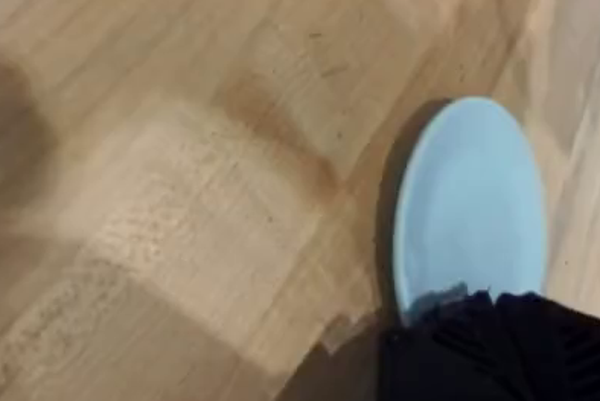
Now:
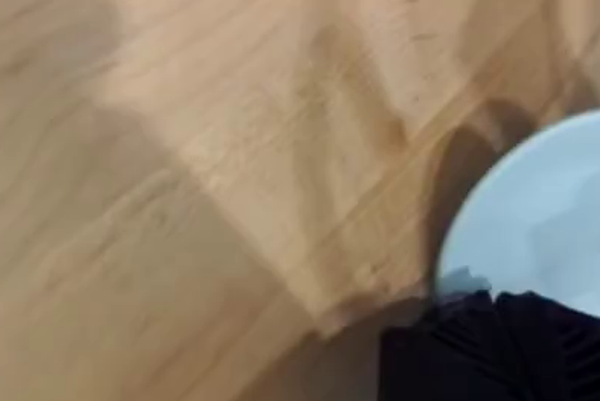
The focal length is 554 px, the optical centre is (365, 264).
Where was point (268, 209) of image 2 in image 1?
[194, 296]
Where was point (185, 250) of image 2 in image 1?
[102, 368]
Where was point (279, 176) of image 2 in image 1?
[200, 256]
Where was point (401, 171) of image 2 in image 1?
[338, 216]
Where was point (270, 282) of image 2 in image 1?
[212, 374]
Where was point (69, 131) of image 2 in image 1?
out of view
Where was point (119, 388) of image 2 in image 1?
out of view
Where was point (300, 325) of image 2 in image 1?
out of view
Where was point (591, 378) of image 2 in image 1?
on the gripper
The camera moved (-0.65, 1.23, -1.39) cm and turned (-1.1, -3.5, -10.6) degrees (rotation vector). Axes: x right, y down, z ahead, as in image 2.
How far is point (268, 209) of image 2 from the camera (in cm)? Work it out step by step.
Match in image 1: (194, 296)
Lens distortion: small
Corrected for the turn = (194, 296) rotated by (1.1, 3.5, 10.6) degrees = (228, 257)
Shift in y = 257 - 209 = 48 px
Pixels from centre = 257 - 264 = -7 px
Depth = (focal length * move down - pixels from centre * move ahead) / shift = (554 * 1.23 - (-7) * (-1.39)) / 48 = (681.42 - 9.73) / 48 = 671.69 / 48 = 14.0 cm
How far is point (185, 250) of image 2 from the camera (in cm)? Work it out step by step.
Match in image 1: (102, 368)
Lens distortion: small
Corrected for the turn = (102, 368) rotated by (1.1, 3.5, 10.6) degrees = (130, 309)
Shift in y = 309 - 250 = 59 px
Pixels from centre = 309 - 264 = 45 px
Depth = (focal length * move down - pixels from centre * move ahead) / shift = (554 * 1.23 - 45 * (-1.39)) / 59 = (681.42 - (-62.55)) / 59 = 743.97 / 59 = 12.6 cm
